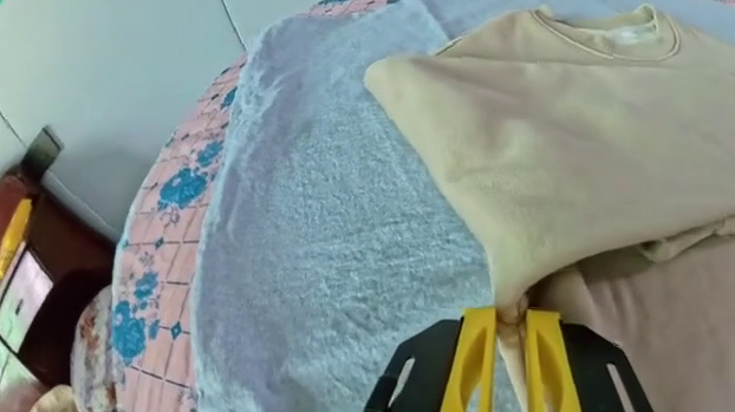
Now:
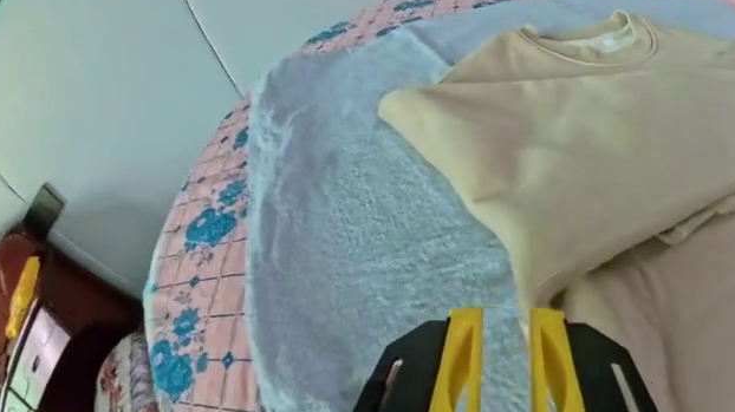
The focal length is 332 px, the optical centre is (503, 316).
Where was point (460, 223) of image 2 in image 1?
[421, 211]
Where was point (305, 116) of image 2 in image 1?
[293, 79]
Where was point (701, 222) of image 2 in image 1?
[695, 241]
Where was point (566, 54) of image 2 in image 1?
[579, 41]
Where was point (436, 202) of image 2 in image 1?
[402, 185]
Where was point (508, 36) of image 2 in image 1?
[520, 15]
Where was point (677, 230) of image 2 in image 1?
[665, 247]
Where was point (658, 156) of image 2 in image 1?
[659, 161]
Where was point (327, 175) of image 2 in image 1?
[300, 143]
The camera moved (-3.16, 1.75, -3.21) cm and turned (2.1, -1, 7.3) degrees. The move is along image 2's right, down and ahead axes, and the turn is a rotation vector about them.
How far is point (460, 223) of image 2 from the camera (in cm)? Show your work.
Same point in image 1: (421, 211)
Lens distortion: small
With the camera's turn undone = (421, 211) rotated by (-2.1, 1, -7.3) degrees = (416, 235)
Parallax in x = 416 − 460 = -44 px
Pixels from centre = 416 − 503 = -87 px
Depth = (focal length × move right − pixels from centre × move ahead) ÷ parallax = (332 × (-3.16) − (-87) × (-3.21)) ÷ (-44) = (-1049.12 − 279.27) ÷ (-44) = -1328.39 ÷ (-44) = 30.2 cm
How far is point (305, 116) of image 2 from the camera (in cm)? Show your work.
Same point in image 1: (293, 79)
Lens distortion: too large to triangulate
Depth ≈ 37.3 cm
